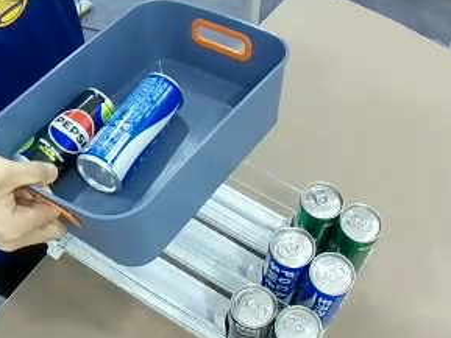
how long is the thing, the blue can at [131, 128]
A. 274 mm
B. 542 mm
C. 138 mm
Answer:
C.
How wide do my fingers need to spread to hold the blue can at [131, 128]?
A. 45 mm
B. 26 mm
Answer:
A.
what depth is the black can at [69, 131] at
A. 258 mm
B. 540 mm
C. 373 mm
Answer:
B.
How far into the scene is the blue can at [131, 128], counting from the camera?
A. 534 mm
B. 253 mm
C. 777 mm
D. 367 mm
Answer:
A.
